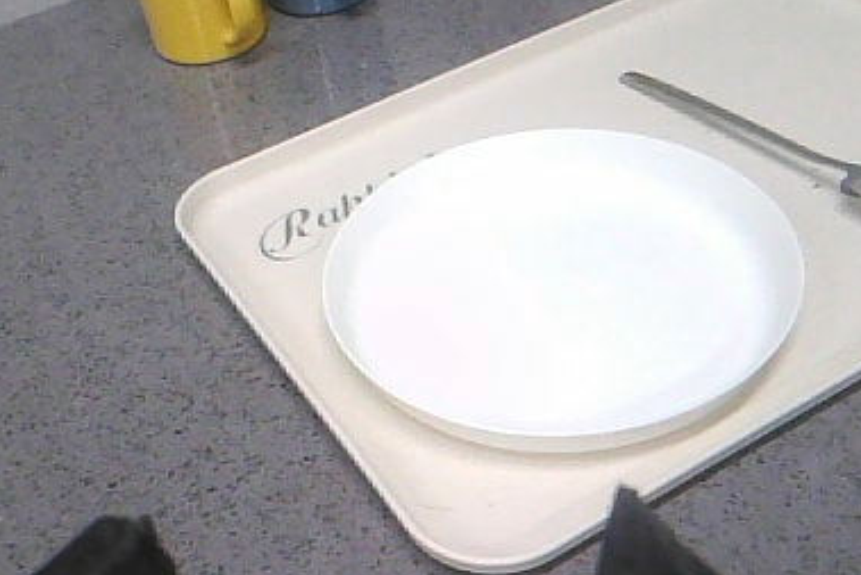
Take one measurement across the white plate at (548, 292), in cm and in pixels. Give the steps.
Actual span ≈ 18.1 cm
Edges: (323, 290), (800, 290)
Apparent span = 800 - 323 = 477 px
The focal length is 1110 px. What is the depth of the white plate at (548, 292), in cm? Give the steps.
Depth = focal length * actual span / apparent span = 1110 * 18.1 / 477 = 42.1 cm
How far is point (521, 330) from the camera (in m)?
0.429
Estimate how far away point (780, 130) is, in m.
0.507
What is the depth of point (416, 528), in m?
0.360
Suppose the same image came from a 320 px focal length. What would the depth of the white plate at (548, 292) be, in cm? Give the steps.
Depth = focal length * actual span / apparent span = 320 * 18.1 / 477 = 12.1 cm
